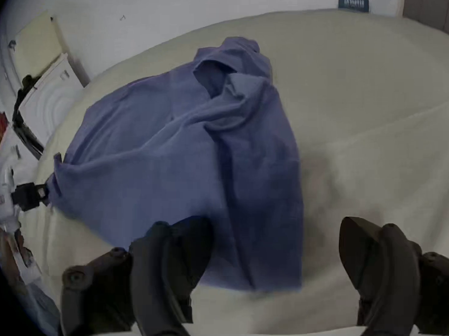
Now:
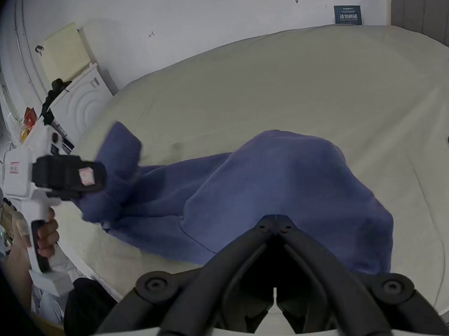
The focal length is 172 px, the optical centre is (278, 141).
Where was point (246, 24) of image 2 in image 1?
[231, 3]
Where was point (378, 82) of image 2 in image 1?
[422, 103]
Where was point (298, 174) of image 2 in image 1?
moved
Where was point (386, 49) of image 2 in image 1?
[413, 46]
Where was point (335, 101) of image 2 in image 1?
[364, 141]
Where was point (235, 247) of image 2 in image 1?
on the gripper
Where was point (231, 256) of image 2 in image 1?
on the gripper
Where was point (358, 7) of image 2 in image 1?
out of view
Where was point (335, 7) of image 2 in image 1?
out of view
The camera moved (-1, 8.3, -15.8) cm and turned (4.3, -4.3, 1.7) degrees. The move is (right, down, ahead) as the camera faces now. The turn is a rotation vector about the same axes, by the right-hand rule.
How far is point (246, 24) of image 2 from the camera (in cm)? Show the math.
Match in image 1: (231, 3)
Lens distortion: too large to triangulate
Estimated depth ≈ 87.3 cm
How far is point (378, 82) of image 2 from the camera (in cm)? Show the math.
Match in image 1: (422, 103)
Lens distortion: too large to triangulate
Estimated depth ≈ 32.7 cm
